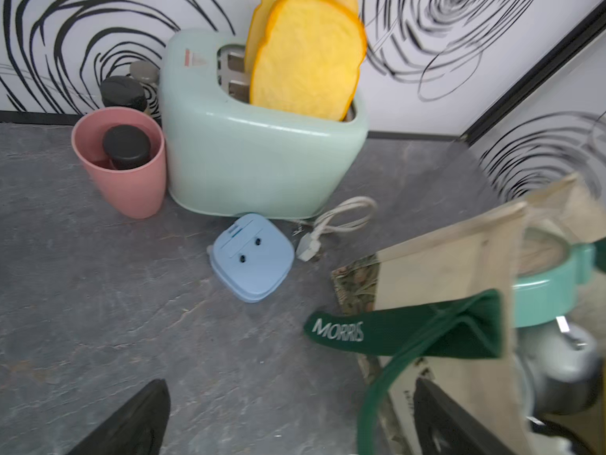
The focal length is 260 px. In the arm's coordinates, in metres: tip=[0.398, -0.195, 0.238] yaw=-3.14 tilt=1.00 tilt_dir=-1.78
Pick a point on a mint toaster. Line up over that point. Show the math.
Mint toaster: pixel (253, 159)
Going straight down, the gripper lands at: (225, 390)
Gap right in the image ≈ -0.008 m, ignoring height (the point only appears right of the landing spot because of the viewpoint)
Gap up in the image ≈ 0.199 m
Image right, in the arm's axes = (cos(yaw), sin(yaw)) = (cos(-3.14), sin(-3.14)) = (-1.000, -0.002)
Image up, in the arm's axes = (-sin(yaw), cos(yaw)) = (0.002, -1.000)
Move = gap right × image right + gap up × image up = -0.008 × (-1.000, -0.002) + 0.199 × (0.002, -1.000) = (0.008, -0.199) m
New position = tip + move = (0.398, -0.195) + (0.008, -0.199) = (0.406, -0.394) m
Distance to move = √(0.008² + (-0.199)²) = 0.199 m
Lined up to begin with (within 0.02 m)? 0.199 ≥ 0.02, so no
